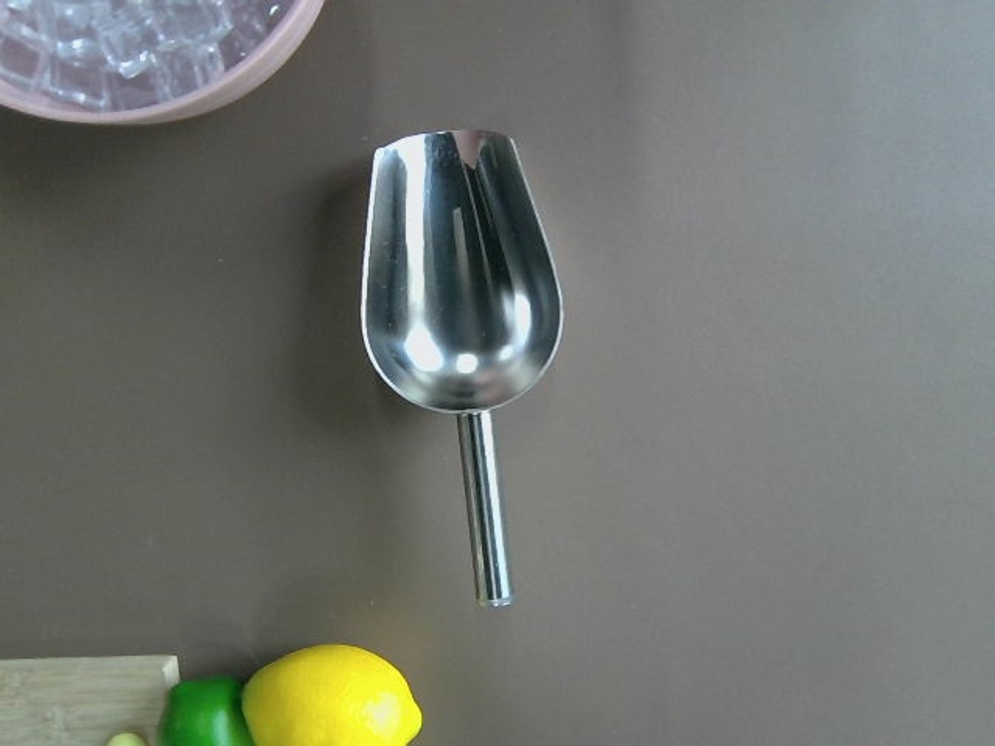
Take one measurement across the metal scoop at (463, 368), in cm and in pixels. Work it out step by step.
Actual span ~ 8.2 cm
Opposite edges: (375, 368), (546, 368)
Apparent span = 546 - 375 = 171 px
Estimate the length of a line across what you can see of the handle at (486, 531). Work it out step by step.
Actual span ~ 9.3 cm
Opposite edges: (473, 412), (495, 605)
Apparent span = sqrt((495 - 473)**2 + (605 - 412)**2) = 194 px
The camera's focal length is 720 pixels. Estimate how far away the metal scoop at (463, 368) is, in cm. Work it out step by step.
Distance = focal length * actual span / apparent span = 720 * 8.2 / 171 = 34.5 cm
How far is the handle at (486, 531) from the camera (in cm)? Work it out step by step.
Distance = focal length * actual span / apparent span = 720 * 9.3 / 194 = 34.5 cm
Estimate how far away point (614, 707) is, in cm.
41.7
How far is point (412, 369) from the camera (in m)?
0.357
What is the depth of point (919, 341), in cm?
39.9
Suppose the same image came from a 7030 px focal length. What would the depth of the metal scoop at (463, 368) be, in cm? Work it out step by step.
Distance = focal length * actual span / apparent span = 7030 * 8.2 / 171 = 337.1 cm
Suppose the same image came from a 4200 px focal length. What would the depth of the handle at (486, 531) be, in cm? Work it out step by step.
Distance = focal length * actual span / apparent span = 4200 * 9.3 / 194 = 201.3 cm
